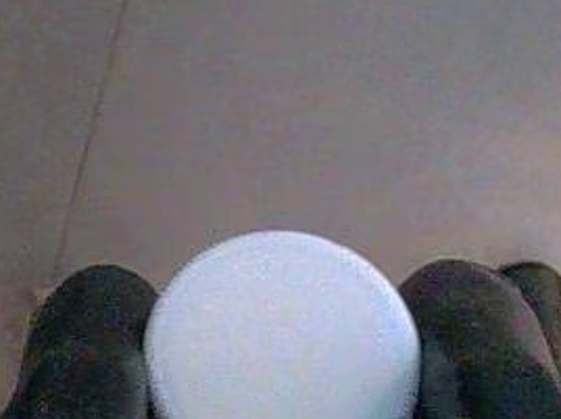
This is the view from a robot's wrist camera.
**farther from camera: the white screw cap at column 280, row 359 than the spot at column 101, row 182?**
No

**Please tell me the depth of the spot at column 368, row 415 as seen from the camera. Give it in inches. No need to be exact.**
3 inches

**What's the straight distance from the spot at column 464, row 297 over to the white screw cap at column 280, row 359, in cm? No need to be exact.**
2 centimetres

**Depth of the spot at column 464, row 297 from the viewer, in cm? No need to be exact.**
9 centimetres

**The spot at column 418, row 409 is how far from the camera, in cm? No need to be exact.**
8 centimetres

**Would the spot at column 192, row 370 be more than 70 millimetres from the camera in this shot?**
Yes

